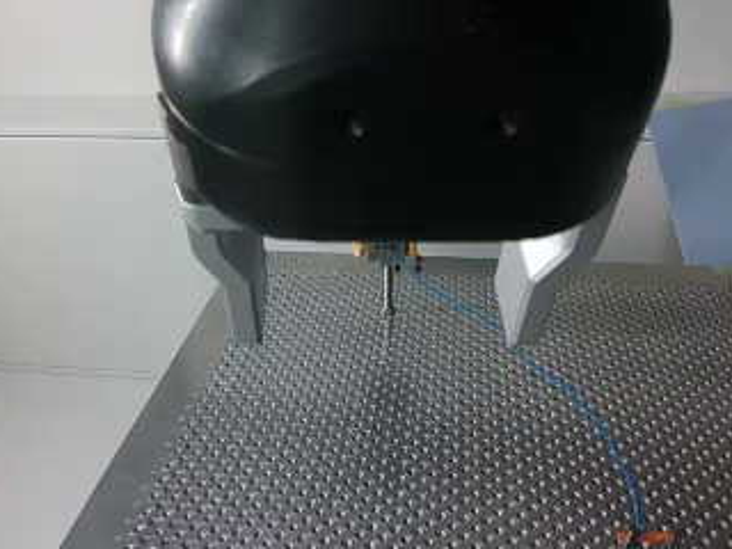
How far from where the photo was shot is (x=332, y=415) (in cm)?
74.8

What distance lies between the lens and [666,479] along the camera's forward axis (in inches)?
26.12

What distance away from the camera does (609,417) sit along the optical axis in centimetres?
73.9

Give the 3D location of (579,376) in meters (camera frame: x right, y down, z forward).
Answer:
(0.242, 0.116, 0.799)

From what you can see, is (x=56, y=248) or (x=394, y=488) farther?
(x=56, y=248)

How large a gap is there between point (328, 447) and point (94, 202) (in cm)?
116.4

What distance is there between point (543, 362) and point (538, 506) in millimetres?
222

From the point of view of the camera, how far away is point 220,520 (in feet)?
2.048

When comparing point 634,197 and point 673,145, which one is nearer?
point 673,145

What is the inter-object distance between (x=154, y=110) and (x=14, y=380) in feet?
2.841

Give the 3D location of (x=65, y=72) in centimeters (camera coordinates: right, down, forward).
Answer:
(-74.4, -50.1, 171.0)

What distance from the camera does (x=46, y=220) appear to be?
5.510ft

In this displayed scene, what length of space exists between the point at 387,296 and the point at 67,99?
1.234 m

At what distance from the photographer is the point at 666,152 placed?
1295 millimetres

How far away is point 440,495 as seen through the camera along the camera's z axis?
0.648 metres

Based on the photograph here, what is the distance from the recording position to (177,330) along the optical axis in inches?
70.78

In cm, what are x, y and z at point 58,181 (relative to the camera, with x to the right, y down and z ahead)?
(-72.5, -21.8, 161.7)

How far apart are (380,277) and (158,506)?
47.5cm

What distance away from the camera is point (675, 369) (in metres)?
0.807

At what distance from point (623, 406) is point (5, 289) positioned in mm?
1620

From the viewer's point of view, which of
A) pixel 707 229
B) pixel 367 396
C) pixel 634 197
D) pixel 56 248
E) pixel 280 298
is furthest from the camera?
pixel 56 248

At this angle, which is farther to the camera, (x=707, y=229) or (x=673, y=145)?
(x=673, y=145)

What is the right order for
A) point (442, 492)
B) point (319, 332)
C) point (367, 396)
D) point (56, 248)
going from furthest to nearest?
1. point (56, 248)
2. point (319, 332)
3. point (367, 396)
4. point (442, 492)
